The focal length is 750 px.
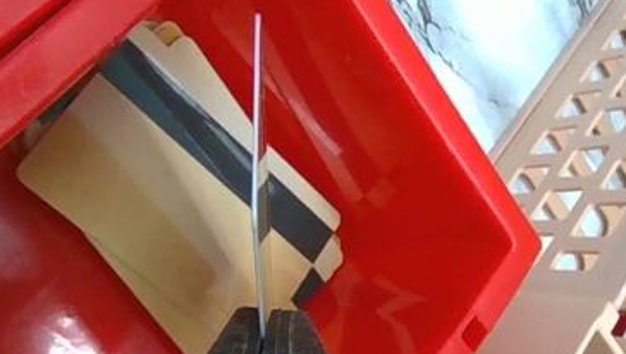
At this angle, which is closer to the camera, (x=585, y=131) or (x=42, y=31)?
(x=42, y=31)

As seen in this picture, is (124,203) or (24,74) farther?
(124,203)

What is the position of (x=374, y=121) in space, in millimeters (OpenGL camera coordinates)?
(15, 14, -192)

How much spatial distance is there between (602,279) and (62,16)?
0.153 m

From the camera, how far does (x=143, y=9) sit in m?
0.139

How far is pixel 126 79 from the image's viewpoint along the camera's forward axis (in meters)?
0.202

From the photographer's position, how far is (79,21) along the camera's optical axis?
5.23 inches

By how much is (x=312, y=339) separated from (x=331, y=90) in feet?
0.292

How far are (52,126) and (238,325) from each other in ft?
0.299

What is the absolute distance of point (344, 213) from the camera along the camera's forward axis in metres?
0.234

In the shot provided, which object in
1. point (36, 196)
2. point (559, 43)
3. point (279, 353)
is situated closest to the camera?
point (279, 353)

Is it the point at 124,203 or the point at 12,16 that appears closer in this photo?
the point at 12,16

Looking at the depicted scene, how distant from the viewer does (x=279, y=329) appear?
5.00 inches

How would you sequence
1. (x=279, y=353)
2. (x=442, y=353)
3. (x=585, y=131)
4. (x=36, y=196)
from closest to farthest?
(x=279, y=353), (x=442, y=353), (x=36, y=196), (x=585, y=131)

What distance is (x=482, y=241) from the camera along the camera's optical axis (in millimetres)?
197

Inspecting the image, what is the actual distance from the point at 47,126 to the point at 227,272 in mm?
63

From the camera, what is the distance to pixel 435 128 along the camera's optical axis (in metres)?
0.180

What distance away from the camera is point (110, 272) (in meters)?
0.207

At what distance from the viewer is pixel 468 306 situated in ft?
0.597

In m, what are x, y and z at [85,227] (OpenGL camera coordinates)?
(-0.060, -0.014, -0.195)

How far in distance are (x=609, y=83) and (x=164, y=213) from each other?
17.5cm

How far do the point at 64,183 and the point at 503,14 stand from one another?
0.190 m

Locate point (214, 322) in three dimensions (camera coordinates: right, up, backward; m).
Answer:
(-0.029, -0.042, -0.211)
